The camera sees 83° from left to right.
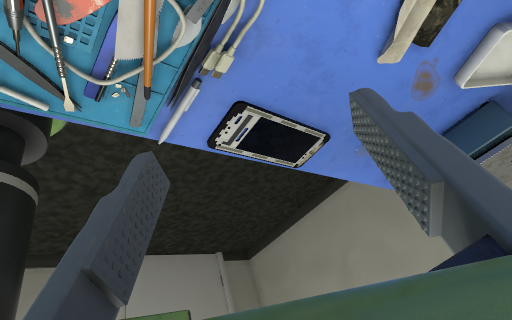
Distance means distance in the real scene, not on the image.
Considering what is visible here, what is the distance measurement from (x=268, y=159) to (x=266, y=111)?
92 millimetres

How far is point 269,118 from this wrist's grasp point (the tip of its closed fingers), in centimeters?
20.0

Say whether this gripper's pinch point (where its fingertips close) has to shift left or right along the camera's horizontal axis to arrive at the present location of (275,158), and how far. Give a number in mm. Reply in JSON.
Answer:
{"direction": "right", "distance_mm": 29}

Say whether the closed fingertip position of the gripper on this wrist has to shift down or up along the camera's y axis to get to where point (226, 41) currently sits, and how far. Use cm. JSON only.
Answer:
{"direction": "up", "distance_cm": 9.2}

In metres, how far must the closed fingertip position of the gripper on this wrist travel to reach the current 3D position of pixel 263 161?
0.27

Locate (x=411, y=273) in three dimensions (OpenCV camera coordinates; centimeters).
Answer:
(89.0, 65.0, 165.7)

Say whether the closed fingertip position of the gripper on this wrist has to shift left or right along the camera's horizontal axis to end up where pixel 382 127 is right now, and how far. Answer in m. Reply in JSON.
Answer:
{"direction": "right", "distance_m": 0.046}

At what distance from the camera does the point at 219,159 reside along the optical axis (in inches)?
62.95

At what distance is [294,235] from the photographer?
2.40 m

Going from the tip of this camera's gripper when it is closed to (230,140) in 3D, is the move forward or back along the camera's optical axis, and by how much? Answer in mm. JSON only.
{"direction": "forward", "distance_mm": 205}

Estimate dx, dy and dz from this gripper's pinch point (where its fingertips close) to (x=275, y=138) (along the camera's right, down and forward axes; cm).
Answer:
(2.7, -1.8, 22.7)

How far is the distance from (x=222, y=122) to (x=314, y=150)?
0.16 m

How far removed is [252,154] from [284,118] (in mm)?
69

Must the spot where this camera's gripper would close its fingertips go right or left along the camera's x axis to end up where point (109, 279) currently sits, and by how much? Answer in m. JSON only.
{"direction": "left", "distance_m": 0.045}

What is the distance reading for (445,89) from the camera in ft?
1.32

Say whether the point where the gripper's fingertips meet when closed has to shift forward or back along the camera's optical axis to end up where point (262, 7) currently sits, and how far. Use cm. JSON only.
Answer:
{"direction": "forward", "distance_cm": 9.2}

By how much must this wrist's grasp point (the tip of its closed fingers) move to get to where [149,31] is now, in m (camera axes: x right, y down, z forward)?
(-0.075, -0.083, 0.063)

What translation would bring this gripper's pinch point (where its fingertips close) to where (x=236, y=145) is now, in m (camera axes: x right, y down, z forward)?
(-0.022, -0.008, 0.216)

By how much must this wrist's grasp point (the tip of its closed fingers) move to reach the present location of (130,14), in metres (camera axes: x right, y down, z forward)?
(-0.086, -0.092, 0.057)

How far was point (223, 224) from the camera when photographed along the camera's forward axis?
7.287 ft
